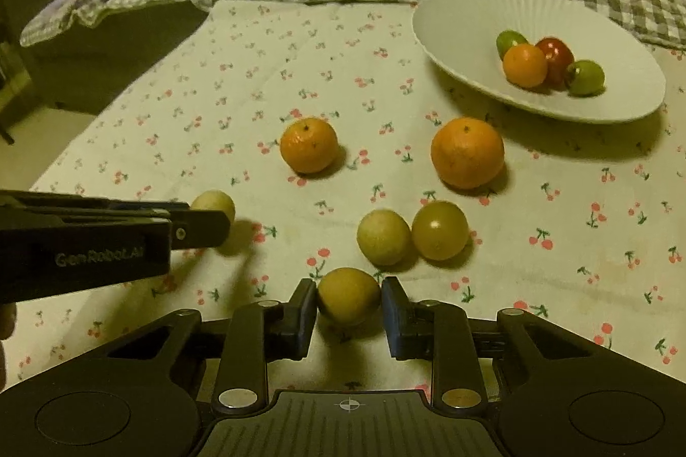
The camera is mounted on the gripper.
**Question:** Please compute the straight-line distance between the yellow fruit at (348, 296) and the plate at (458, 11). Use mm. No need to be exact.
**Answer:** 273

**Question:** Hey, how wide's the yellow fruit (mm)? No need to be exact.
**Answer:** 22

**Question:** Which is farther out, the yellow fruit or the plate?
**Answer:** plate

